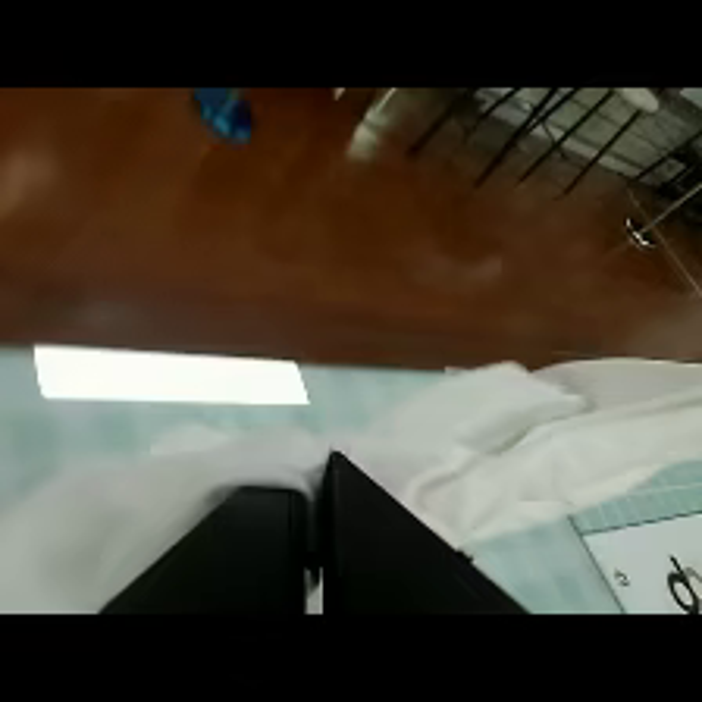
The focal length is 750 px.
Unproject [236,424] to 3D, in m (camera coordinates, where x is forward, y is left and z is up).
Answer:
(0.769, 0.092, -0.063)

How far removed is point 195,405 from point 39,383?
153 mm

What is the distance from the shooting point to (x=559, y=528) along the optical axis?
1.00 meters

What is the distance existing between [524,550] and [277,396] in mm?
370

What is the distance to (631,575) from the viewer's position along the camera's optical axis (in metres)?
1.03

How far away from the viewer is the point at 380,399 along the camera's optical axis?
932 millimetres

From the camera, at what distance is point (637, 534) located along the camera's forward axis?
1.10 m

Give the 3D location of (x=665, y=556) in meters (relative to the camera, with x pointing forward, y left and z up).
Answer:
(1.105, -0.498, -0.284)

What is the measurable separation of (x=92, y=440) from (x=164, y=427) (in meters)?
0.07

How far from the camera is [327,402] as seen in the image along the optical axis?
2.855 ft

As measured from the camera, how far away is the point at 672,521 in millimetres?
1175

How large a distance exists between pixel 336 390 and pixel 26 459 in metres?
0.38

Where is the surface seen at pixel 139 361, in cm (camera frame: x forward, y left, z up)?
(74.2, 18.5, 0.1)

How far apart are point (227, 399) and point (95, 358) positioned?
0.460 feet

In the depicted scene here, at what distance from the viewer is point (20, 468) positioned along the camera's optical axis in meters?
0.61

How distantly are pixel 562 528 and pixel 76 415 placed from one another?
2.145 feet

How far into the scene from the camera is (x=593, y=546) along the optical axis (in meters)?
1.02

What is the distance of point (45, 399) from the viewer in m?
0.66
